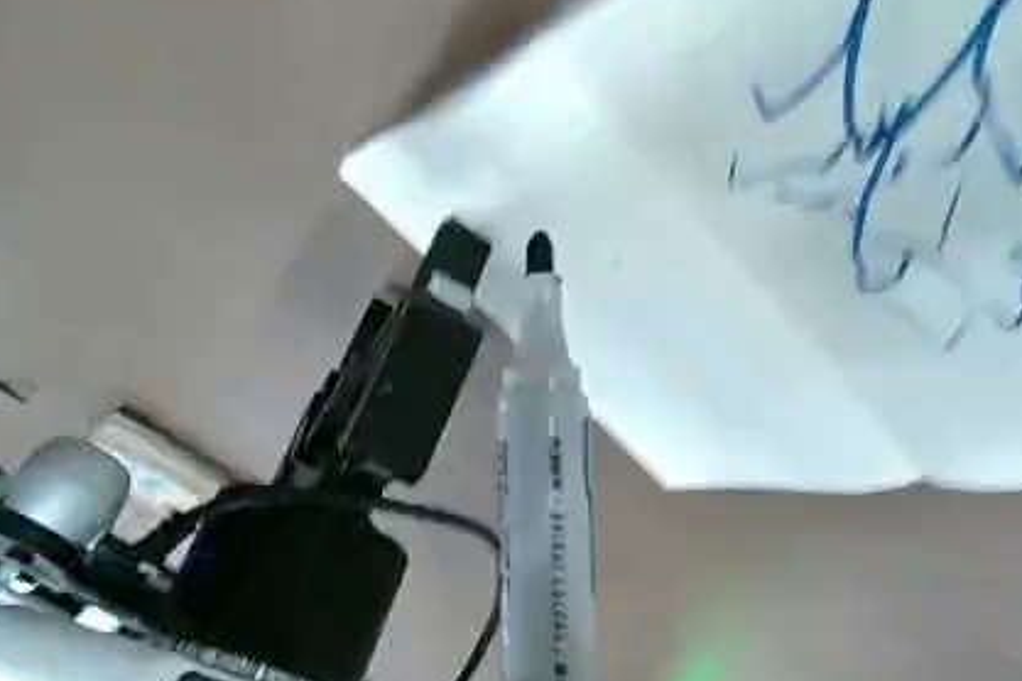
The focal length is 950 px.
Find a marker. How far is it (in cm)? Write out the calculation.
Location: (545, 471)
Endpoints: (503, 618), (594, 618)
Apparent size = 594 - 503 = 91 px
Real size ≈ 1.4 cm
Distance from the camera = focal length · real size / apparent size = 950 · 1.4 / 91 = 14.6 cm
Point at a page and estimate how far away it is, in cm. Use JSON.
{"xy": [932, 170], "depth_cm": 24.2}
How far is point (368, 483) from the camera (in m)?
0.33
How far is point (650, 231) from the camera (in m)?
0.31
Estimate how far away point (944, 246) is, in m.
0.26
